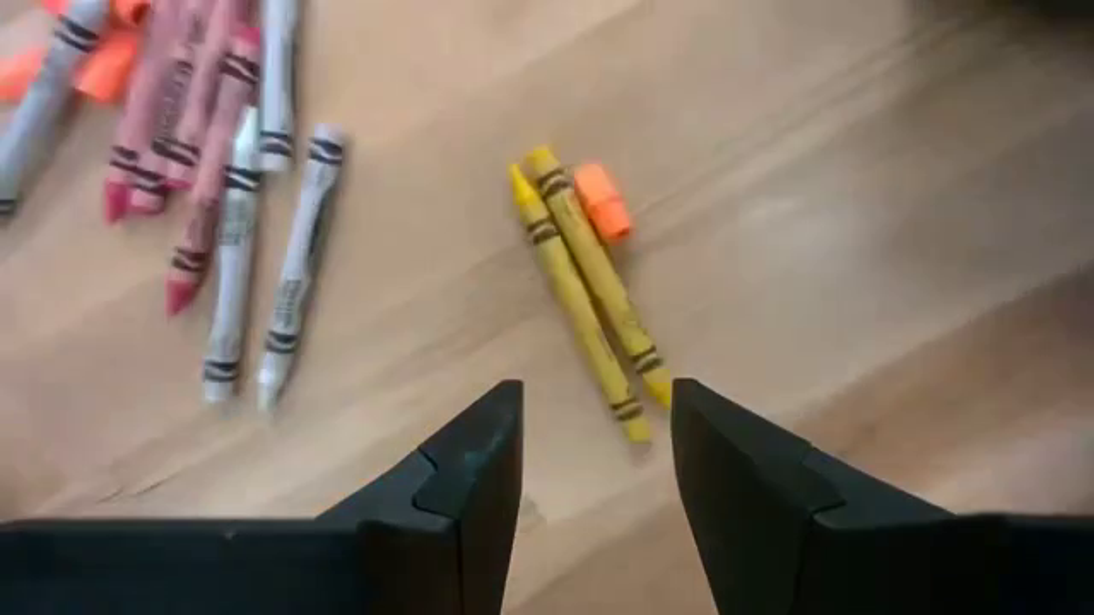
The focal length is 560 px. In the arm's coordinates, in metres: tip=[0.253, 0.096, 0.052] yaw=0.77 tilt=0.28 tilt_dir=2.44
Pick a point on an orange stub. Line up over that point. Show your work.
Orange stub: pixel (602, 202)
Where the gripper would land: (589, 358)
Error right in the image ≈ 0.004 m
Error up in the image ≈ 0.049 m
Image right, in the arm's axes = (cos(yaw), sin(yaw)) = (cos(0.77), sin(0.77)) = (0.718, 0.696)
Image up, in the arm's axes = (-sin(yaw), cos(yaw)) = (-0.696, 0.718)
Move = error right × image right + error up × image up = 0.004 × (0.718, 0.696) + 0.049 × (-0.696, 0.718) = (-0.031, 0.038) m
Target = tip + move = (0.253, 0.096) + (-0.031, 0.038) = (0.222, 0.134) m
Distance to move = √((-0.031)² + 0.038²) = 0.049 m
Lined up before moving (within 0.02 m)? 0.049 ≥ 0.02, so no
